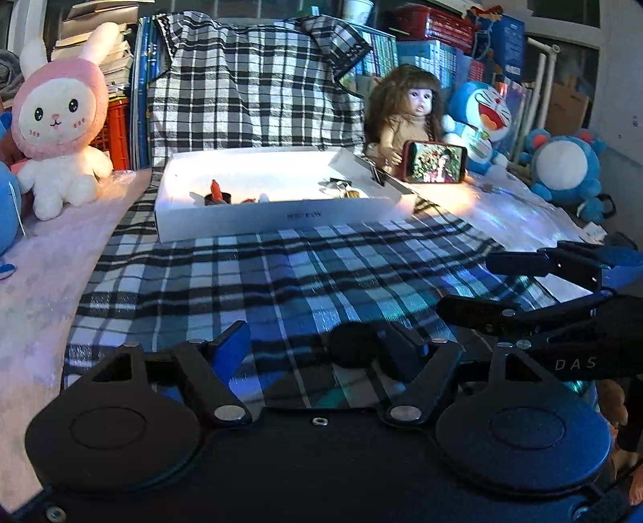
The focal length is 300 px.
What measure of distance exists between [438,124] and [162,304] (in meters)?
0.597

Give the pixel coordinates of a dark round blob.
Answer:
(354, 346)

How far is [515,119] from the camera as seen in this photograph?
68.3cm

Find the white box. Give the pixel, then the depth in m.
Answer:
(281, 219), 0.305 m

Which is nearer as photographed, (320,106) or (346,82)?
(320,106)

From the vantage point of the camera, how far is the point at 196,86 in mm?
418

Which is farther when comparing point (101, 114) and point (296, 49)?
point (296, 49)

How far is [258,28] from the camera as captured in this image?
44.2 cm

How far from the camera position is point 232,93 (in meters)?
0.438

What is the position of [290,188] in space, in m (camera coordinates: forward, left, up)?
(0.410, 0.040, 0.089)

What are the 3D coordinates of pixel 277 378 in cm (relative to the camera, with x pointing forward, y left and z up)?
(16.6, 2.5, -7.5)

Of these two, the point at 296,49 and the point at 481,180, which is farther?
the point at 481,180

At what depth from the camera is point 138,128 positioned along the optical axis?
0.437 m

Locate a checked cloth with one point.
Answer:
[281, 290]

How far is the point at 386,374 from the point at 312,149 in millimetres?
428

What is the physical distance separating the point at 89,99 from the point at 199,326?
1.189 ft

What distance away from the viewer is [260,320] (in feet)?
0.673

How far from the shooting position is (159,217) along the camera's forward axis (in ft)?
0.838

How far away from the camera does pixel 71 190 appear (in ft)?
1.060

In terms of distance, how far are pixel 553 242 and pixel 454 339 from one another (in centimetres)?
33.6

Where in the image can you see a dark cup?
(226, 198)
